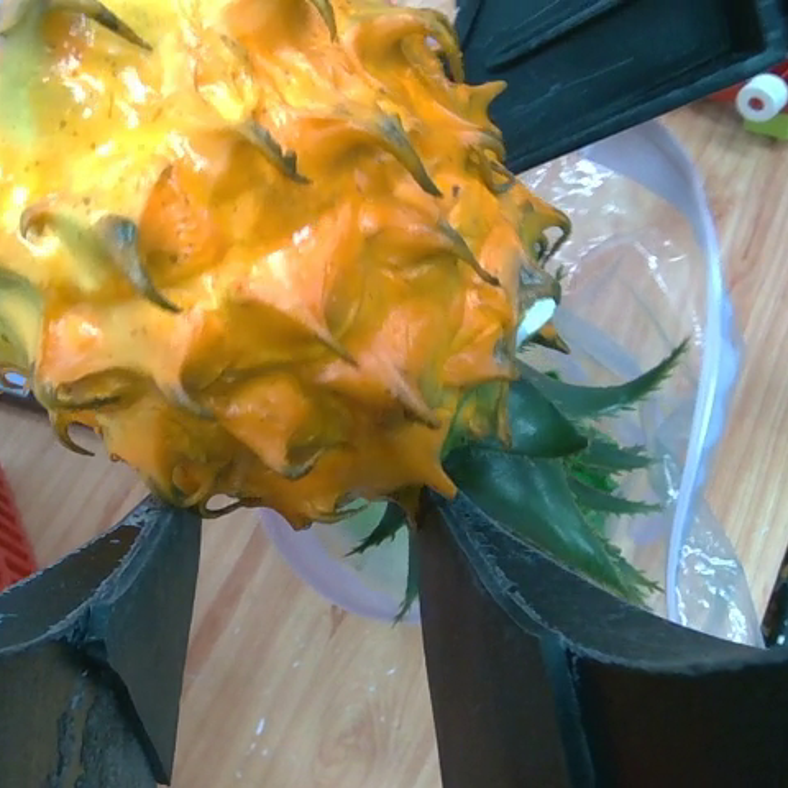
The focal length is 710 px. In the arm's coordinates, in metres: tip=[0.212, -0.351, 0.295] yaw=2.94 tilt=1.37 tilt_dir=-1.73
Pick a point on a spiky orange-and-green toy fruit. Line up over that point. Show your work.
Spiky orange-and-green toy fruit: at (235, 238)
Where the gripper would land: (311, 483)
Error right in the image ≈ 0.008 m, after correcting for the viewing angle (in raw pixels, the point is left of the landing spot)
Error up in the image ≈ 0.002 m
Image right, in the arm's axes = (cos(yaw), sin(yaw)) = (cos(2.94), sin(2.94)) = (-0.980, 0.200)
Image up, in the arm's axes = (-sin(yaw), cos(yaw)) = (-0.200, -0.980)
Move = error right × image right + error up × image up = 0.008 × (-0.980, 0.200) + 0.002 × (-0.200, -0.980) = (-0.008, 0.000) m
Target = tip + move = (0.212, -0.351) + (-0.008, 0.000) = (0.204, -0.351) m
Distance to move = √((-0.008)² + 0.000²) = 0.008 m
Already lined up (within 0.02 m)? 0.008 < 0.02, so yes
